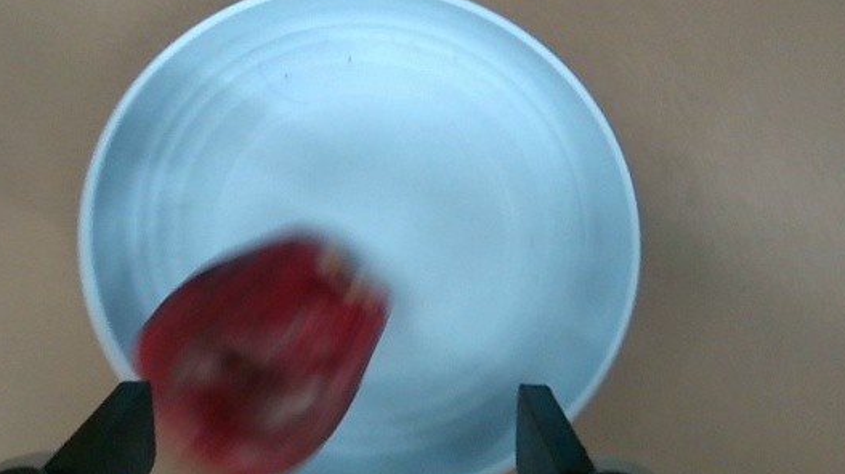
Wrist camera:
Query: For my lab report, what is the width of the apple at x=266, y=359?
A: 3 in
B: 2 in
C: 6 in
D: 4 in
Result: A
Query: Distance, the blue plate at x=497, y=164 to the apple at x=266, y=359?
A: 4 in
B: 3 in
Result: A
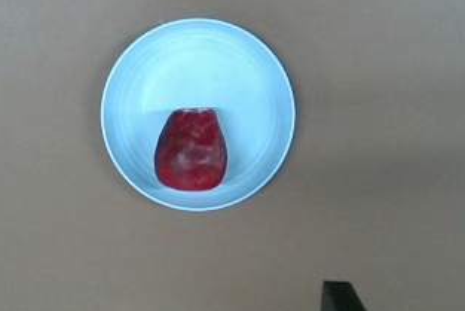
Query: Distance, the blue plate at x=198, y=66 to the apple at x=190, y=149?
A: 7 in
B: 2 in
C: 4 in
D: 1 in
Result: C
